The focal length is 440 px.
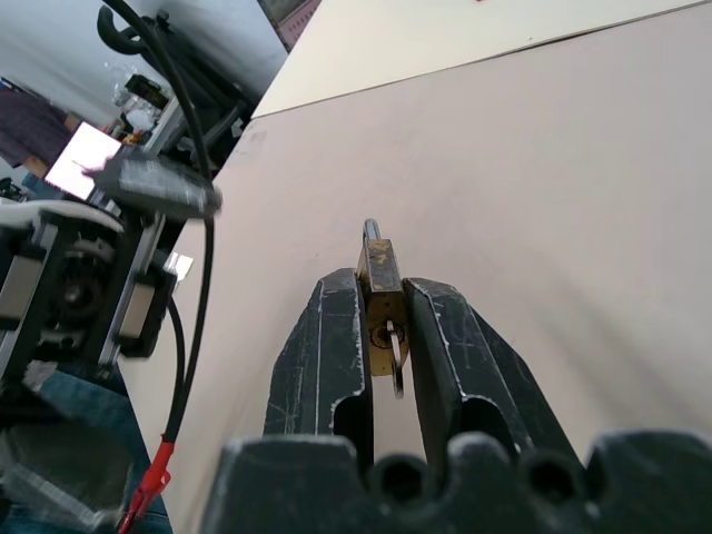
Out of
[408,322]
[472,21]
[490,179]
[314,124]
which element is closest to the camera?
[408,322]

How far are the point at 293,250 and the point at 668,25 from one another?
281mm

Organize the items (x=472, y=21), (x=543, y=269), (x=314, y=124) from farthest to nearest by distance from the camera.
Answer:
(x=314, y=124)
(x=472, y=21)
(x=543, y=269)

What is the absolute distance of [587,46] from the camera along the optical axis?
9.62 inches

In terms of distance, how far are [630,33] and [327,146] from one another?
0.267 meters

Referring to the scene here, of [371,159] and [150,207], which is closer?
[150,207]

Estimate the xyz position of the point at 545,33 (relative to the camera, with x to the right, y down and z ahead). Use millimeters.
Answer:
(123, -148, 276)

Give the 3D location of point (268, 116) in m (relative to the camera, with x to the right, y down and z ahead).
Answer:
(-0.120, -0.222, 0.644)

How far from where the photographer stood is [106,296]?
155 mm

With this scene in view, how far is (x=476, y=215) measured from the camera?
0.241 metres

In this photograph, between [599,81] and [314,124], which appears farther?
[314,124]

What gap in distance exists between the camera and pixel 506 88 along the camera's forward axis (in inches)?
10.94

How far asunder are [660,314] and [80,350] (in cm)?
20.2

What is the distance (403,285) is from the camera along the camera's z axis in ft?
0.311

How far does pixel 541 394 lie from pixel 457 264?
0.564ft

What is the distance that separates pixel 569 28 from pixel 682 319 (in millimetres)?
199

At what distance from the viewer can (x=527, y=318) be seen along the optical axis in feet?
0.622

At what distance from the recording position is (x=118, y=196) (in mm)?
154

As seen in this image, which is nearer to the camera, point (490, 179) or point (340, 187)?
point (490, 179)

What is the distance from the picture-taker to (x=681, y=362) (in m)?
0.143

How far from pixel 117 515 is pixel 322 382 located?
104 millimetres

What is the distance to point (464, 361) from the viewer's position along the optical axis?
67 mm

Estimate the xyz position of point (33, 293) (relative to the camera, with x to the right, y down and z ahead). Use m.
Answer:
(-0.103, 0.008, 0.143)
